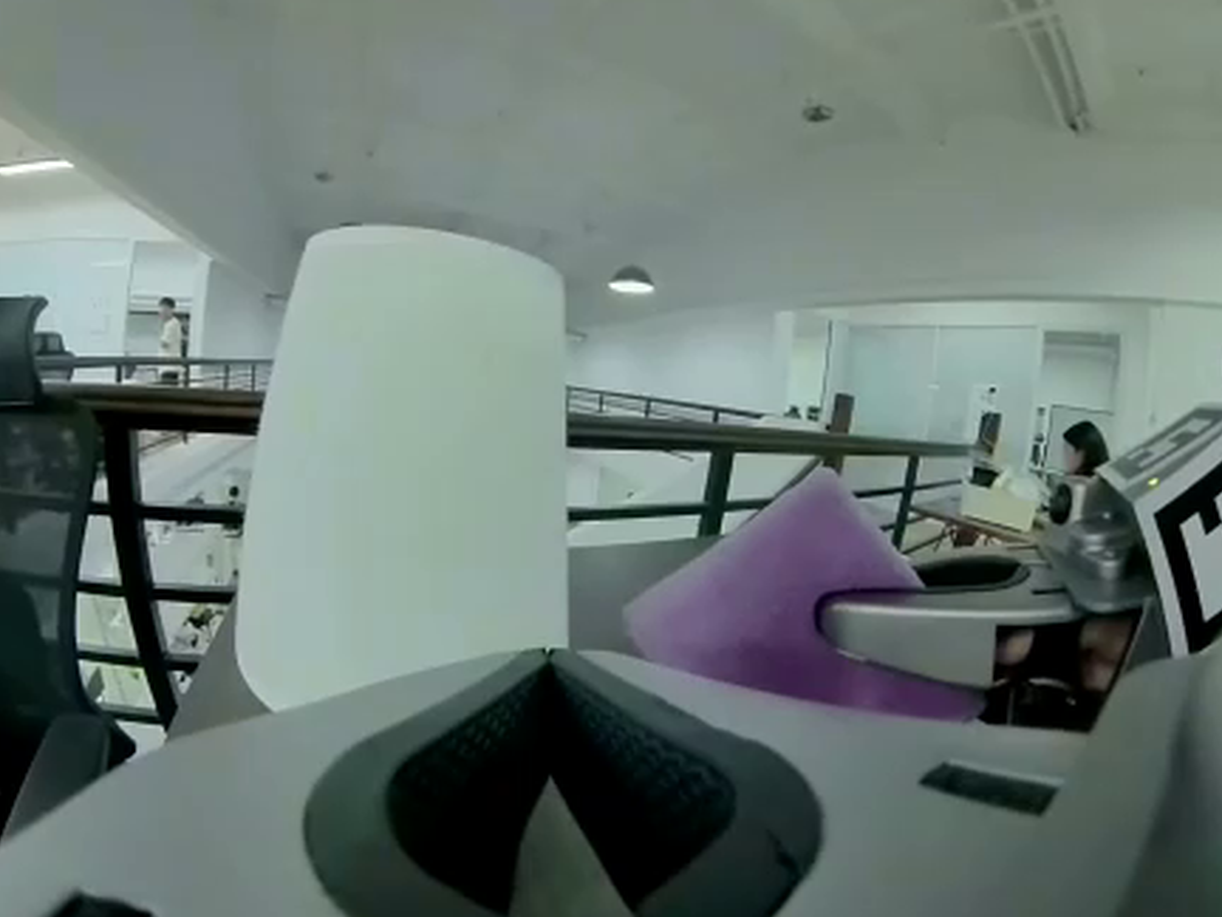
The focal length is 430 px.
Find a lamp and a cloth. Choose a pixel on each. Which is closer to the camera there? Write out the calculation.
Lamp: pixel (411, 459), depth ≈ 13.1 cm
Cloth: pixel (773, 592), depth ≈ 17.5 cm
Depths: 13.1 < 17.5
Closer to the camera: lamp
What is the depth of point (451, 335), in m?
0.14
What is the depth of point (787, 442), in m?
1.24
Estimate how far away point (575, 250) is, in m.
5.92
